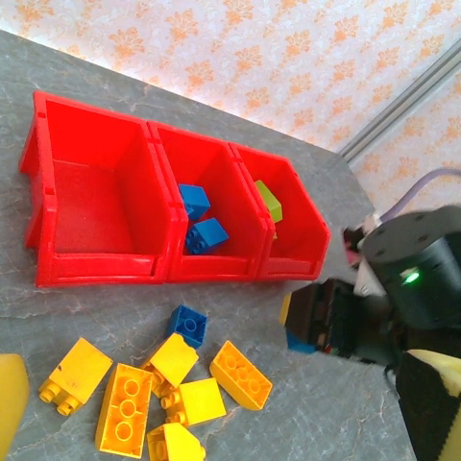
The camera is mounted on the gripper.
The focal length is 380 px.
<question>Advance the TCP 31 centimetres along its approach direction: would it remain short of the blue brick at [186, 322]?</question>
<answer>no</answer>
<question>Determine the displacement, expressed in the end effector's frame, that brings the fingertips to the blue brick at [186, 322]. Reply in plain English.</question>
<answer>It's 2.2 centimetres left, 16.8 centimetres down and 22.4 centimetres forward.</answer>
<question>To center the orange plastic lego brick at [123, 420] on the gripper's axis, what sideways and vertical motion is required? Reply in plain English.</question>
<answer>Shift it 6.4 centimetres left and 18.0 centimetres down.</answer>
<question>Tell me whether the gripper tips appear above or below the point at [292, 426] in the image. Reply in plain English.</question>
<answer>In the image, the gripper tips are above the point at [292, 426].</answer>
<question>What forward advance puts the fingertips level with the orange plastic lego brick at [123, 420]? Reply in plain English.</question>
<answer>12.3 centimetres.</answer>
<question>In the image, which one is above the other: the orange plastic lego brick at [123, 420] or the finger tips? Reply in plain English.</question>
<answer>The finger tips appear above the orange plastic lego brick at [123, 420] in the image.</answer>
